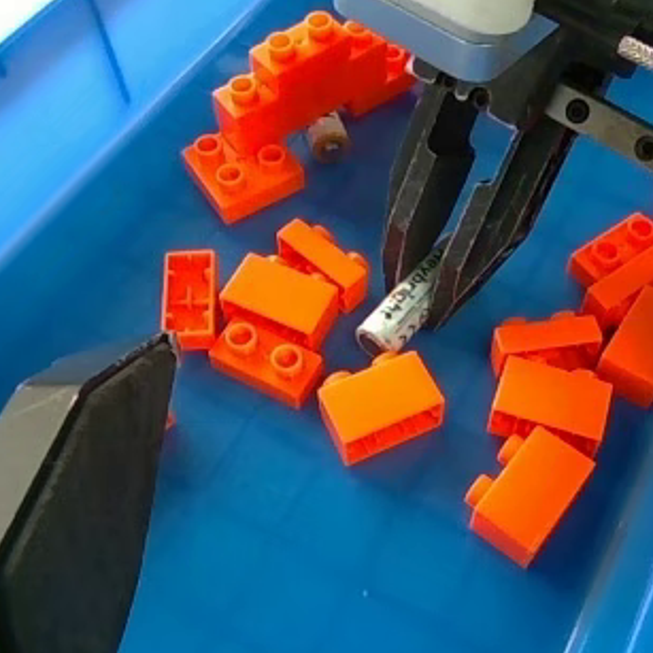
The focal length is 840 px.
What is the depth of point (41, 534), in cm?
6.5
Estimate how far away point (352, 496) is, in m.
0.220
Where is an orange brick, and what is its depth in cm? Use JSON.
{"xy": [377, 407], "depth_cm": 21.8}
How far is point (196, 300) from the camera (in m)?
0.238
